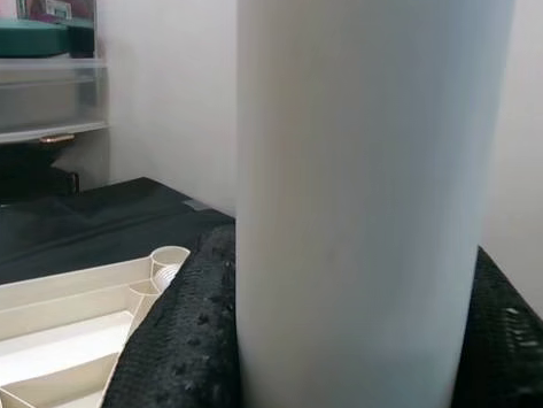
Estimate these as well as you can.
1. Work out how far the leg @ (372, 198) is from the camera's viewpoint.
Approx. 54 millimetres
2. I'd like the distance from the camera to point (179, 189).
Approx. 945 millimetres
3. What is the true 3D distance from point (56, 286) to the leg @ (372, 198)?
Approx. 531 millimetres
4. Give me the range from the camera to point (51, 351).
Approx. 460 millimetres
5. Measure the straight-line distance from point (171, 290) to point (51, 351).
Approx. 458 millimetres
6. Tell me if point (404, 191) is nearer to the camera than 40 millimetres. Write 1 for yes and 0 for no.
0
7. Next, the distance between point (404, 191) and point (179, 189).
Approx. 913 millimetres
8. Camera-to-point (26, 104) range?
Approx. 896 millimetres
